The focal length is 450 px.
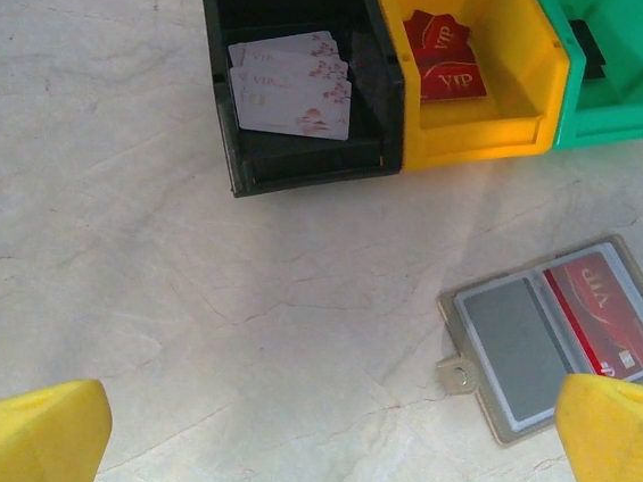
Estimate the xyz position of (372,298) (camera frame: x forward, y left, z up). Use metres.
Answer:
(0.316, -0.036, -0.040)

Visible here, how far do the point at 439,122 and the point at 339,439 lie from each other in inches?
9.99

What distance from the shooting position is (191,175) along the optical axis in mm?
336

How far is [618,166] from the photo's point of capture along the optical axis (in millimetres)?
372

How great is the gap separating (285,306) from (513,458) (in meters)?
0.179

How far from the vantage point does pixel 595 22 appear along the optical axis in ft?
1.340

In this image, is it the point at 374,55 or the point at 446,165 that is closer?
the point at 374,55

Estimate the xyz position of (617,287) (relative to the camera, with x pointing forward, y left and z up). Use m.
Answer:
(0.324, -0.218, -0.034)

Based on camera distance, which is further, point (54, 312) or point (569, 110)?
point (569, 110)

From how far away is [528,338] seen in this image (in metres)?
0.306

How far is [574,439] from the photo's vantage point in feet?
0.287

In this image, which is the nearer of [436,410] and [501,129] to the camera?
[436,410]

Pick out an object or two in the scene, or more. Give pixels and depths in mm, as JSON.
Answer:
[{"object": "red card", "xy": [602, 309], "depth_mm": 316}]

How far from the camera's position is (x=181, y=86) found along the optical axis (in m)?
0.362

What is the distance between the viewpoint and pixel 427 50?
15.12 inches

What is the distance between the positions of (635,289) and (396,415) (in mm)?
203

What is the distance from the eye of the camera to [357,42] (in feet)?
1.105
